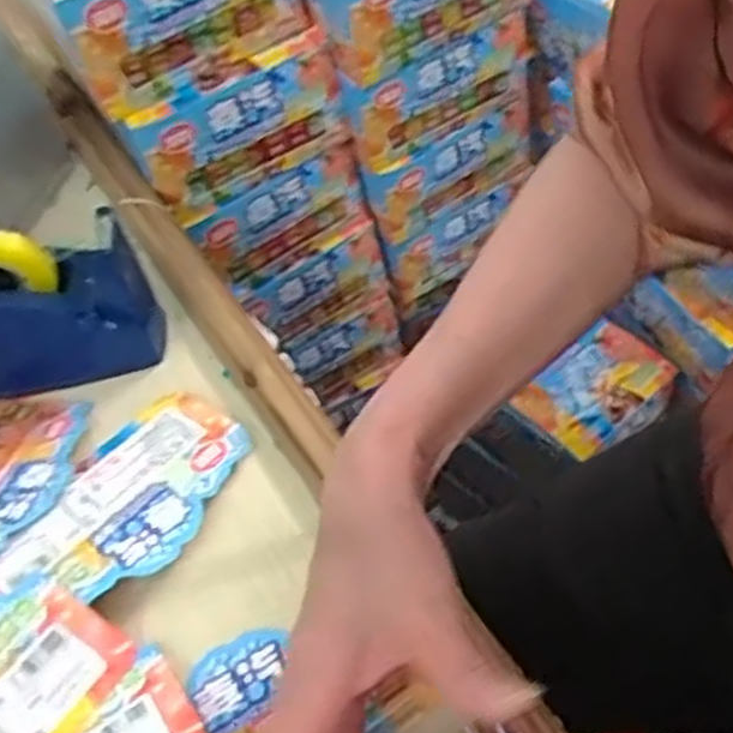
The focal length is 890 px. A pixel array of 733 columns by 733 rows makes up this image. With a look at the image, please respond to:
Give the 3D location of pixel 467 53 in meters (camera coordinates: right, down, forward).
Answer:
(0.076, -0.237, 0.663)

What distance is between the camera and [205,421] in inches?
19.54

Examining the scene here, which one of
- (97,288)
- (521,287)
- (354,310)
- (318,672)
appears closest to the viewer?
(318,672)

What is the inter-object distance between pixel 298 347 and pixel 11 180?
11.02 inches

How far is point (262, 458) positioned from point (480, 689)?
0.730 ft

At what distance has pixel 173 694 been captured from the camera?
0.40 metres

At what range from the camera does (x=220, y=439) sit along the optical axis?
1.590 feet

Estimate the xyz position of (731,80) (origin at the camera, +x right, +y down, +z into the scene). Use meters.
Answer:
(0.120, -0.095, 0.282)

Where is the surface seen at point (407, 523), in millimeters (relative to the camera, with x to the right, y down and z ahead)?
(15, 58, 331)

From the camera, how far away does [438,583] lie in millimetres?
319

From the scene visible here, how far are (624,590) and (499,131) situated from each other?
0.40 metres

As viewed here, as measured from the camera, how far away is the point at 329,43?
61.9 centimetres

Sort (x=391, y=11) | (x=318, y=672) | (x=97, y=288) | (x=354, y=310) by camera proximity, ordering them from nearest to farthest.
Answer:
(x=318, y=672) → (x=97, y=288) → (x=391, y=11) → (x=354, y=310)

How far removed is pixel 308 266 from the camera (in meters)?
0.75

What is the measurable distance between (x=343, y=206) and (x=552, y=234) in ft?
1.25

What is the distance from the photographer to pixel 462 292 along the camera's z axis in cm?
37.7

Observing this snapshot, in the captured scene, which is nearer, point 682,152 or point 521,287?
point 682,152

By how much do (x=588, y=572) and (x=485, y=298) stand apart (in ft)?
0.79

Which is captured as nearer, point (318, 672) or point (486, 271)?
point (318, 672)

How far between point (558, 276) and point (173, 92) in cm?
34.0

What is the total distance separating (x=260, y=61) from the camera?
62.4cm

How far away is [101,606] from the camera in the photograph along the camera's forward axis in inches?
16.85

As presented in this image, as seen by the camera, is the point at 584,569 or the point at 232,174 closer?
the point at 584,569
